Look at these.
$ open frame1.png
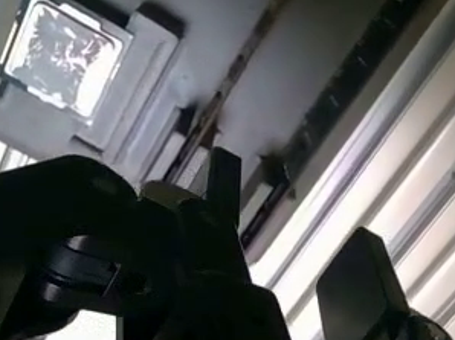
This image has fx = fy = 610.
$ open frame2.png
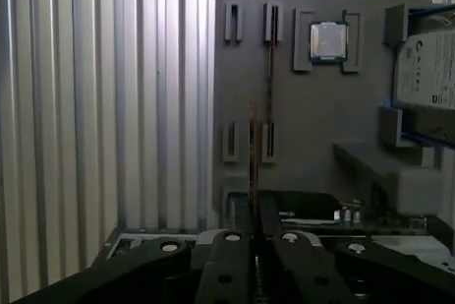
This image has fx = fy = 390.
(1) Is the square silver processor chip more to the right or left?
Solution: Right
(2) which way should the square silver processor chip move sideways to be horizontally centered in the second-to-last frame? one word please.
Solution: Right
